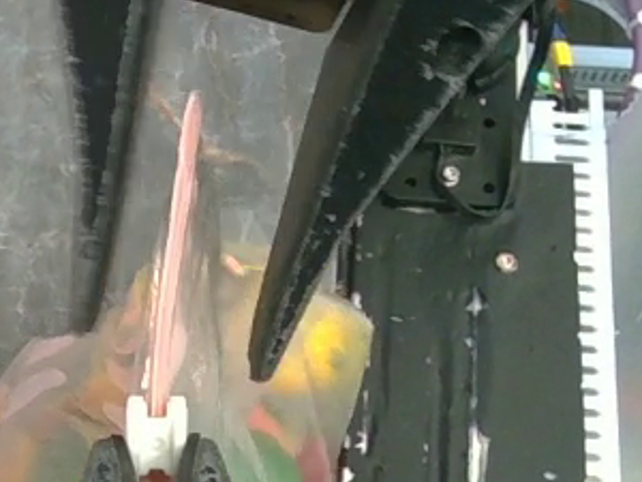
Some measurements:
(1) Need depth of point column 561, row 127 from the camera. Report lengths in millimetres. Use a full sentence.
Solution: Point column 561, row 127 appears at a camera distance of 536 mm.
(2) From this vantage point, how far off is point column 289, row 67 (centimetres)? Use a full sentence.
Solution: The distance between the lens and point column 289, row 67 is 54.3 cm.
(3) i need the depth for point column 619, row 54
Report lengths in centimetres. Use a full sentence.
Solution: Measured from the camera, point column 619, row 54 is 55.4 cm away.
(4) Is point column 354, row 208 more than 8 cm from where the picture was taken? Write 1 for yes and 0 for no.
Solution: 1
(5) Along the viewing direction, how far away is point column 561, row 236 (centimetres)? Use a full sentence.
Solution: The camera sees point column 561, row 236 at a depth of 49.9 cm.
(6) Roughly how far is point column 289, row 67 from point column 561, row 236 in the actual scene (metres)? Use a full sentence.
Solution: A string stretched from point column 289, row 67 to point column 561, row 236 would measure 0.176 m.
